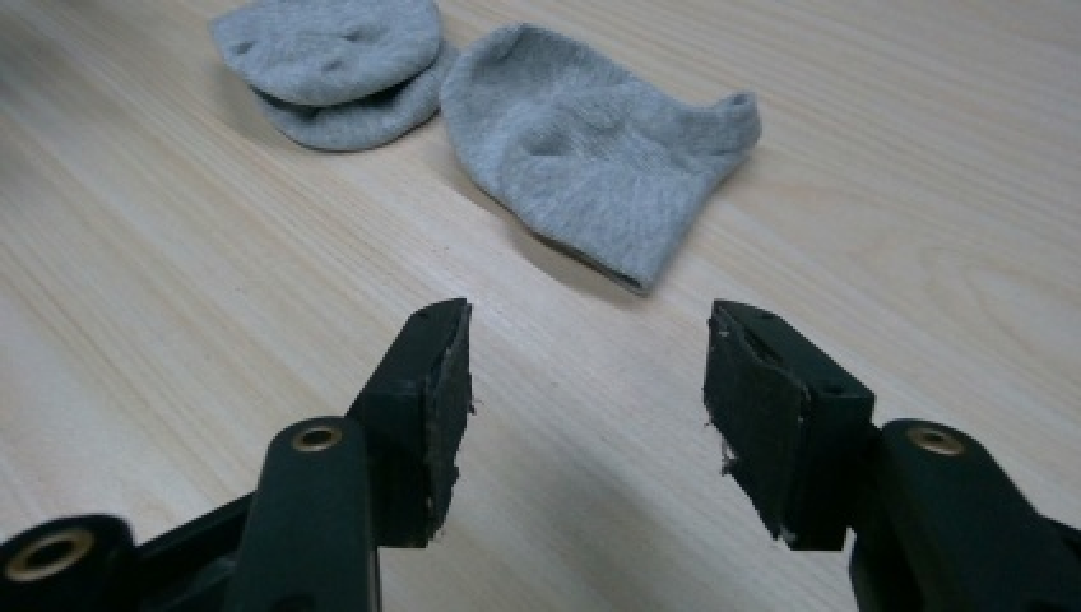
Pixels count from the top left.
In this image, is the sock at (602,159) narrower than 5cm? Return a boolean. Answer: false
